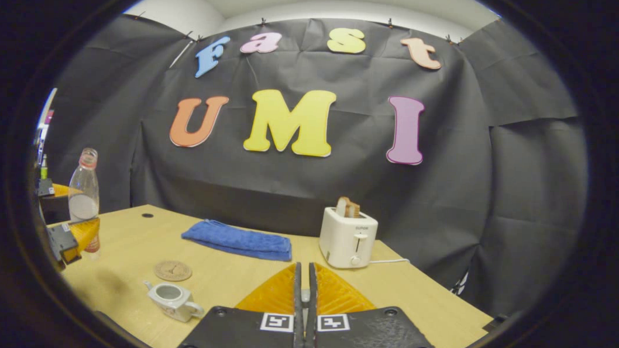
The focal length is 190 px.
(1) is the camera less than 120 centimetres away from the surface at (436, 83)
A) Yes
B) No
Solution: A
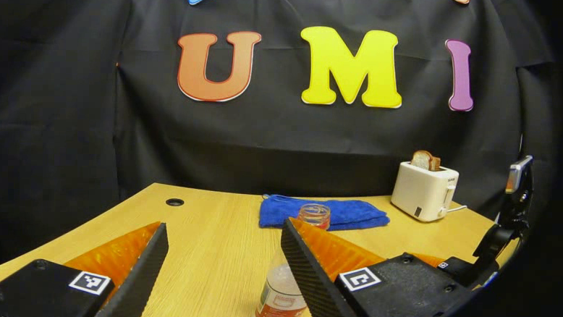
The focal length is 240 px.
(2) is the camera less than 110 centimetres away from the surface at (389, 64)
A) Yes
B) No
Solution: A
